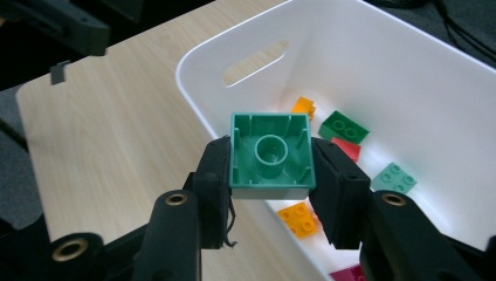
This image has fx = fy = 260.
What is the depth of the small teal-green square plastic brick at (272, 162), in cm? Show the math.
Real size ≈ 3.2 cm
Edges: (272, 114), (272, 198)
Size in pixels = 198 - 114 = 84 px
Depth = focal length × real size / size in pixels = 260 × 3.2 / 84 = 9.9 cm
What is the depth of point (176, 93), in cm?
38.0
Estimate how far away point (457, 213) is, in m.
0.242
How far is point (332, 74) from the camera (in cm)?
29.2
